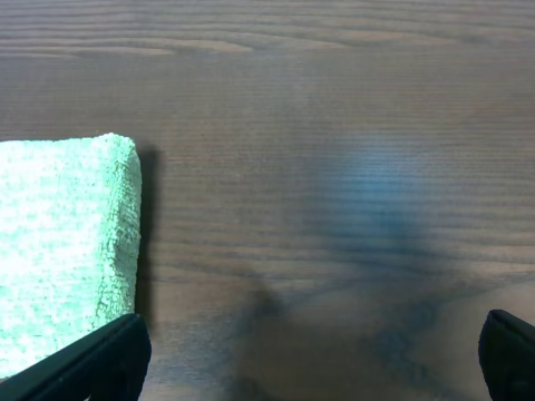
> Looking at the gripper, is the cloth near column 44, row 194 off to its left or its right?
Left
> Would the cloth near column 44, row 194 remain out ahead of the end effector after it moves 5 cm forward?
Yes
